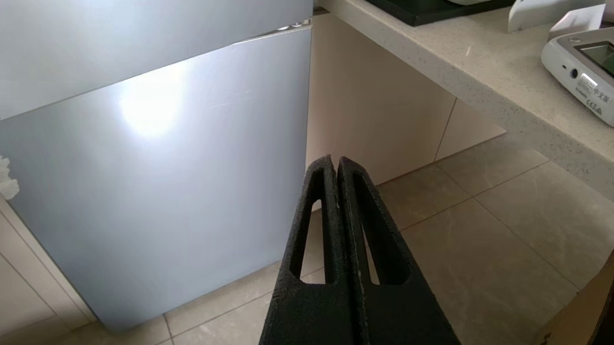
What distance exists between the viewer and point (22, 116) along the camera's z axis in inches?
23.51

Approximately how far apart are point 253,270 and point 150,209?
17.87 inches

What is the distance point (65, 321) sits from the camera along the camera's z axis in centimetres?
105.4

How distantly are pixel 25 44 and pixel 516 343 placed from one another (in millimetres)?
1334

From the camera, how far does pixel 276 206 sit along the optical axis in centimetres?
104.8

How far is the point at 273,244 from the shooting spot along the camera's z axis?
115.7 centimetres

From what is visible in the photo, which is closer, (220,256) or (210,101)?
(210,101)

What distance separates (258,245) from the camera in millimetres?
1123

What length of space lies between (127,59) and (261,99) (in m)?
0.267

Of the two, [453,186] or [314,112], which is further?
[453,186]

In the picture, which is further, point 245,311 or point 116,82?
point 245,311

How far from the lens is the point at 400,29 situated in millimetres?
621

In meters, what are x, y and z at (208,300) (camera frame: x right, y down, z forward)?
(-0.301, 0.389, 1.167)

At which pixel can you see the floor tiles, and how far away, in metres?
(485, 245), 1.332 metres

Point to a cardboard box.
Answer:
[602, 321]

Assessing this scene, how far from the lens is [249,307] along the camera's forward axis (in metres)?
1.153

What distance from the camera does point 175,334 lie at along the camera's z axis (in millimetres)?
1093

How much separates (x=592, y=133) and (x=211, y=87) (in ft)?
1.946

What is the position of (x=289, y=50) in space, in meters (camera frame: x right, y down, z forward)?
(-0.036, -0.240, 0.762)
